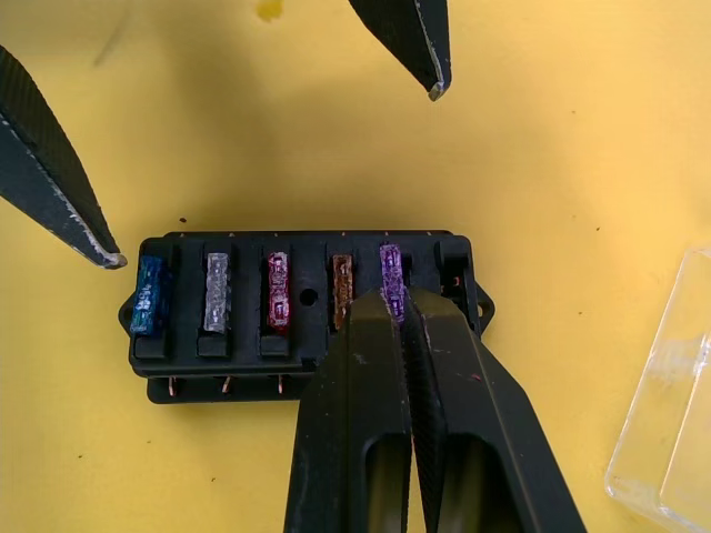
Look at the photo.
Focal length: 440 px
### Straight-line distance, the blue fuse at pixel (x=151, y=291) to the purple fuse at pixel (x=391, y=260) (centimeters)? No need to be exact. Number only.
6

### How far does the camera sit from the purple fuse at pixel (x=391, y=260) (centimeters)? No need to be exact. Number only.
11

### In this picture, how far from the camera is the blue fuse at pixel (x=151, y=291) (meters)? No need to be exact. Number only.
0.11

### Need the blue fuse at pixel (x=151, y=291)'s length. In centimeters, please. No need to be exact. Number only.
2

